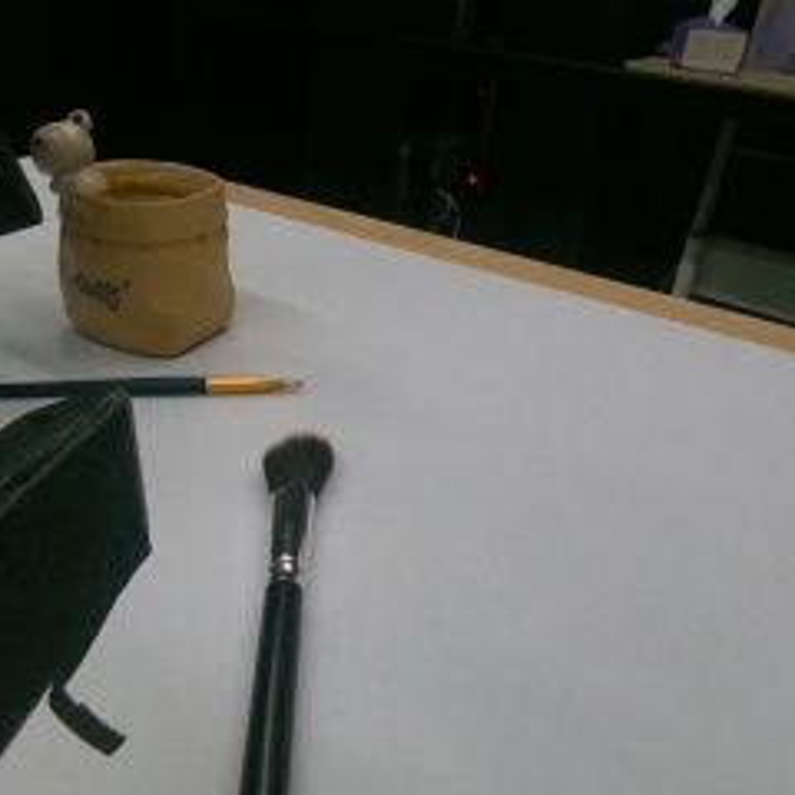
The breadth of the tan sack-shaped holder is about 7.6 cm.
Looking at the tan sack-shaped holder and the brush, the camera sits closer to the brush.
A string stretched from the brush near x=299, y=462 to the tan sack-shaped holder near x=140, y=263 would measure 13.4 cm.
